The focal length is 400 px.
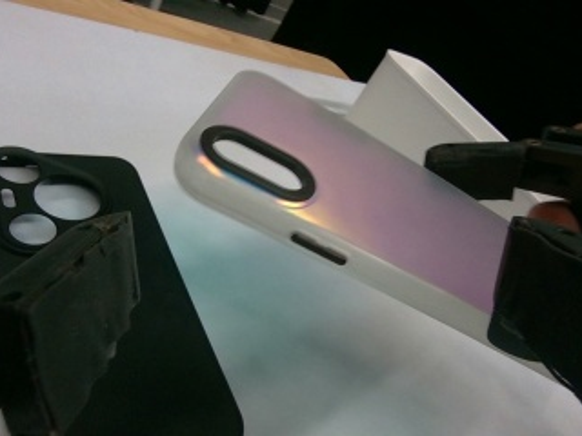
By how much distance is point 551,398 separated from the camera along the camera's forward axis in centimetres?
32.4

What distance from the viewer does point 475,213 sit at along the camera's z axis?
5.75 inches

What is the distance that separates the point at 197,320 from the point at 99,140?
0.130 m

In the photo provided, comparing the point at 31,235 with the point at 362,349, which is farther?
the point at 362,349

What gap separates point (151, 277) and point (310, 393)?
0.320 feet

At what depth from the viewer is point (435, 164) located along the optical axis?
0.163m

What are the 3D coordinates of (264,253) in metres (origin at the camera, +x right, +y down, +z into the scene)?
(-0.017, 0.022, 0.248)

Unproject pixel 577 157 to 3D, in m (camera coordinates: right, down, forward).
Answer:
(0.106, -0.022, 0.148)

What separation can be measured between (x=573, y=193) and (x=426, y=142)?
8.67 inches

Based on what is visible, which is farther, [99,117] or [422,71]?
[422,71]

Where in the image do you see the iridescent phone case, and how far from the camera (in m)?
[368, 209], 0.112 m

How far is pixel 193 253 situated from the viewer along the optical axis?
217 mm

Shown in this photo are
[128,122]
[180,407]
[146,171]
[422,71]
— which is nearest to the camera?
[180,407]

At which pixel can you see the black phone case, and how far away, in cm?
(170, 331), 16.8 cm

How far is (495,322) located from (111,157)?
19.8 cm

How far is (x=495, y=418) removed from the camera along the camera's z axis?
0.265 metres

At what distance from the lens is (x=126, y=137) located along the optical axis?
9.77 inches

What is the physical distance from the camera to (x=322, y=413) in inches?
7.68

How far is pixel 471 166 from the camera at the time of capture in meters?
0.160
